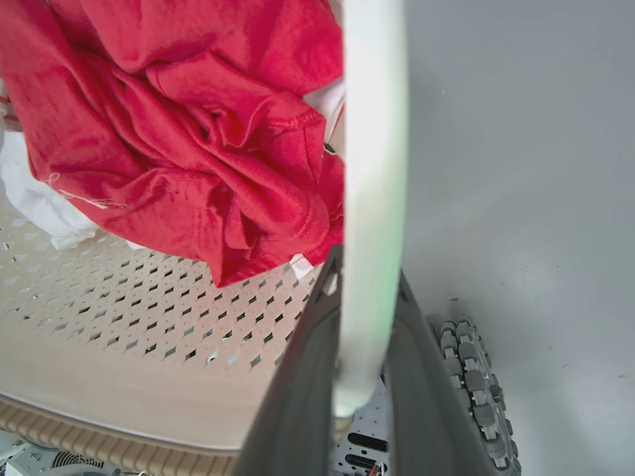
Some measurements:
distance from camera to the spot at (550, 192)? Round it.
~39 centimetres
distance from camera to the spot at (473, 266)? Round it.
~45 centimetres
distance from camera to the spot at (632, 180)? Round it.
~36 centimetres
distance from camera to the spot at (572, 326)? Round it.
~43 centimetres
